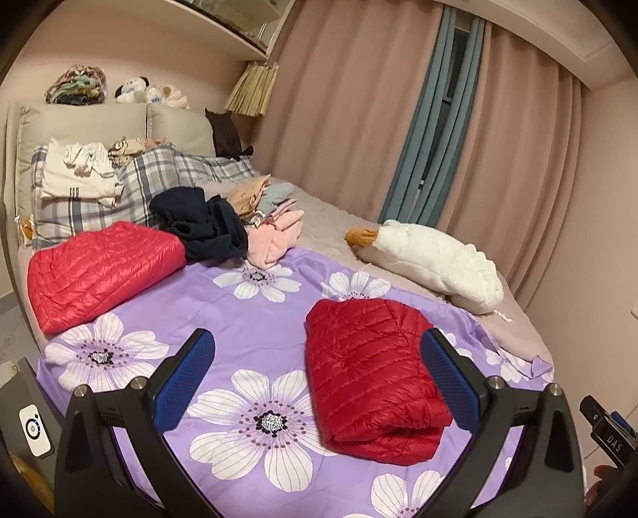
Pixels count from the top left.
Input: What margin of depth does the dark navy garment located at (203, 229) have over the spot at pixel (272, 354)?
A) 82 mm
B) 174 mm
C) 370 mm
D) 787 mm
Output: B
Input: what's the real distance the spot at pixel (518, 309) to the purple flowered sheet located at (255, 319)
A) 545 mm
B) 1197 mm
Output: B
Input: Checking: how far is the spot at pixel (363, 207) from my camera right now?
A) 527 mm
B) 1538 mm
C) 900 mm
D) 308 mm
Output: B
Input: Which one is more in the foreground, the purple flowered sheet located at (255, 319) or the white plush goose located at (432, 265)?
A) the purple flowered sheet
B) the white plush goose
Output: A
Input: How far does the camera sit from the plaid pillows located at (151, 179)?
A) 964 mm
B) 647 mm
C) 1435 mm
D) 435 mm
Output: B
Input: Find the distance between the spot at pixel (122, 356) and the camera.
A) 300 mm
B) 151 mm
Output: A
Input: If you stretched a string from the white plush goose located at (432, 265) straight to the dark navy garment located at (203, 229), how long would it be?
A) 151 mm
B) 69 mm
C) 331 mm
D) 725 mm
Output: D
